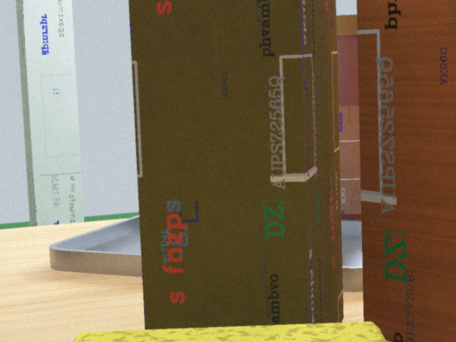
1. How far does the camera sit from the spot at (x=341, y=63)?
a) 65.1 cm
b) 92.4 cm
a
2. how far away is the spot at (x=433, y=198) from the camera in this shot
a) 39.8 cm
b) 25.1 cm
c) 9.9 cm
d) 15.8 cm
a
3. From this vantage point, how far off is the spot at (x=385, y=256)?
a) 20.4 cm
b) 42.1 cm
b
